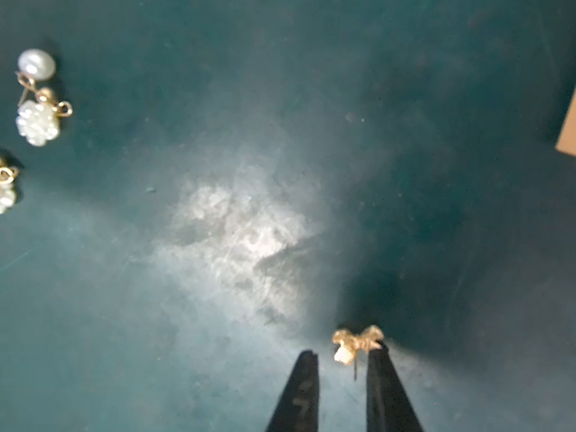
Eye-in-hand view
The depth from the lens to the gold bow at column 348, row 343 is 11 centimeters.
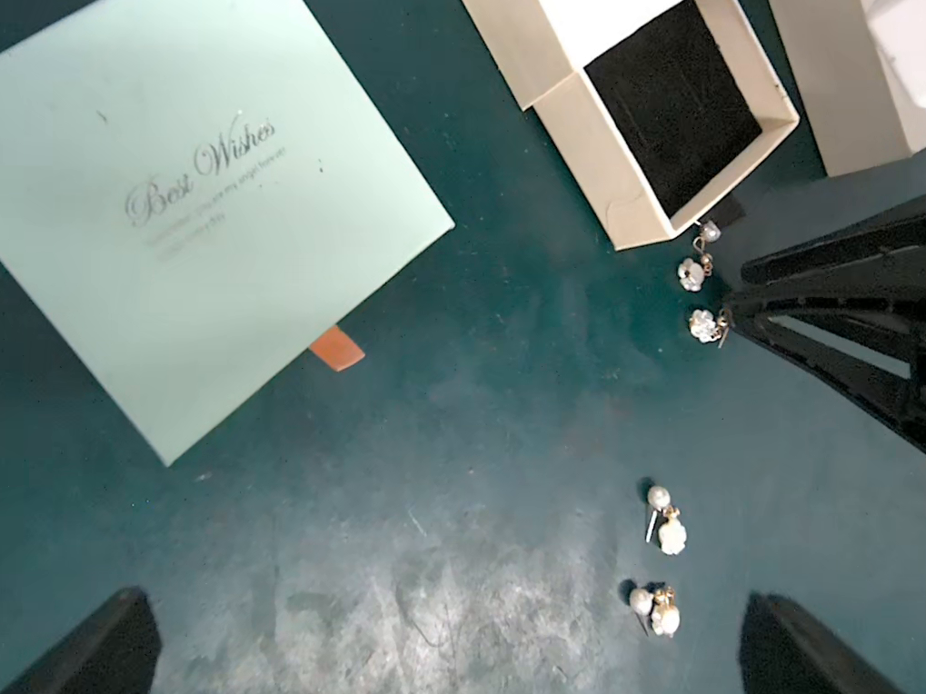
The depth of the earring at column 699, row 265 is 24 centimeters.
